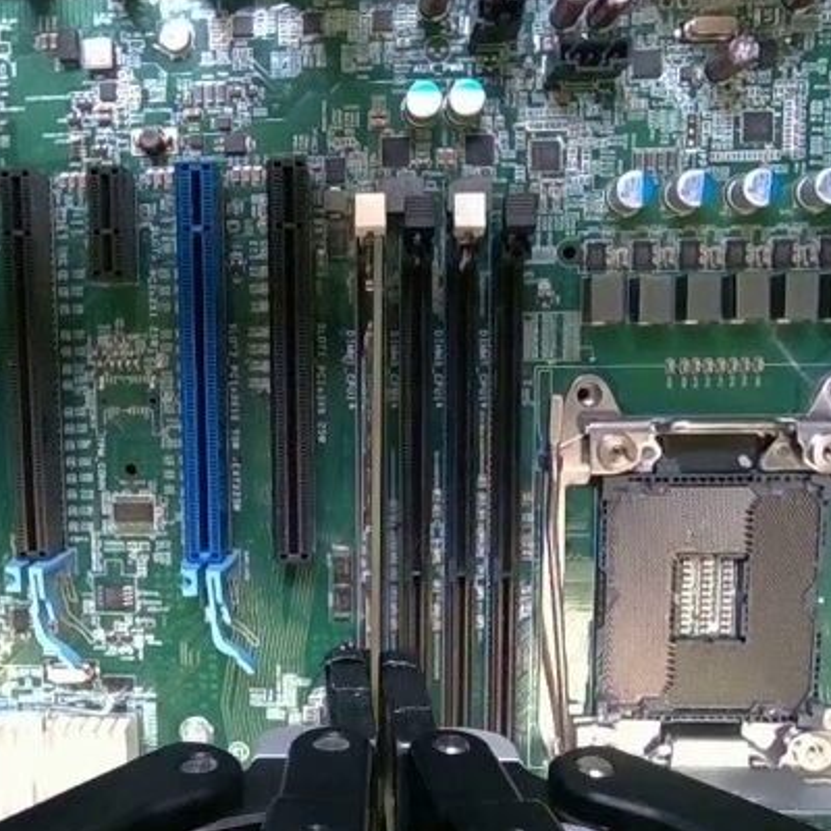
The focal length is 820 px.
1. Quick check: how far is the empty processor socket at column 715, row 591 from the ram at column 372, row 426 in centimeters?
9 centimetres.
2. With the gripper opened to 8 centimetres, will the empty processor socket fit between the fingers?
Yes.
